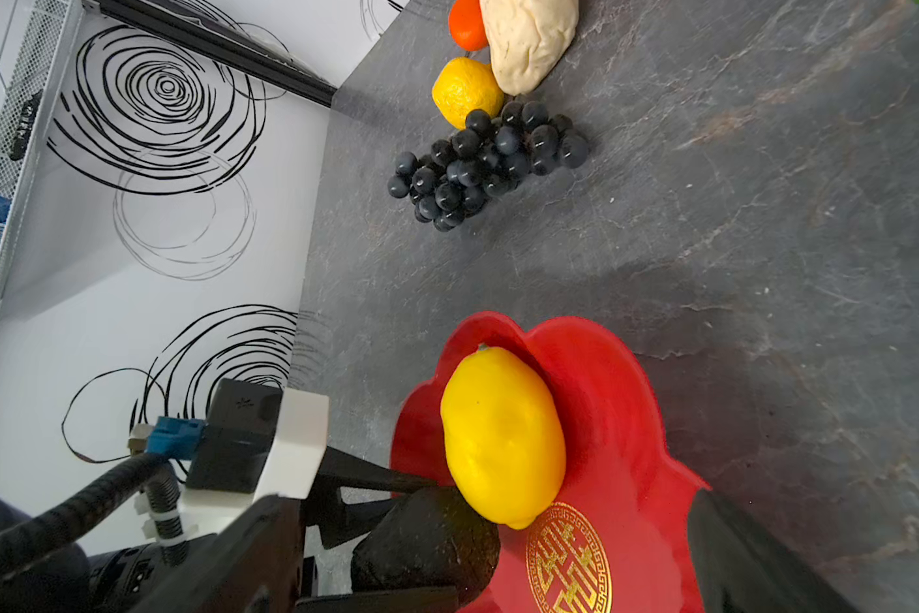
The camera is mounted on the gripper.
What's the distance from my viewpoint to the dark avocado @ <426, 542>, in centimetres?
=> 22.4 centimetres, roughly.
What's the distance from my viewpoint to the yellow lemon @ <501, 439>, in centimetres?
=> 20.6 centimetres, roughly.
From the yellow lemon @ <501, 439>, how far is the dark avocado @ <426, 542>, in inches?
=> It comes to 2.8 inches.
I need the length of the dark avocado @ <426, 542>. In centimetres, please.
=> I'd put the dark avocado @ <426, 542> at 7.3 centimetres.
